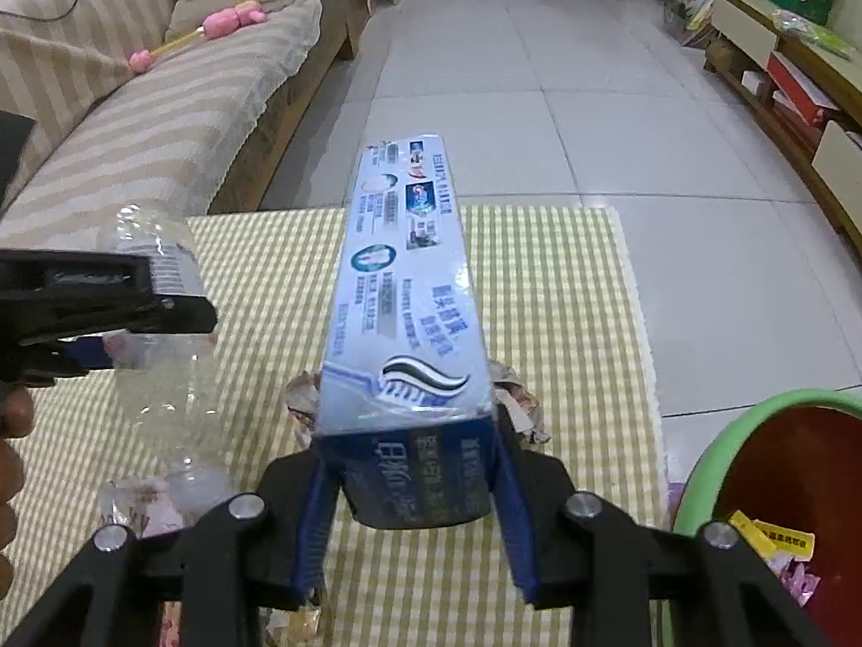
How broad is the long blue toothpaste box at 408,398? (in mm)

35 millimetres wide.

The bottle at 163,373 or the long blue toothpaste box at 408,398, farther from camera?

Farther: the bottle

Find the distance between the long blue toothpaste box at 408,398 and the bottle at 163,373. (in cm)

Looks like 14.6 centimetres.

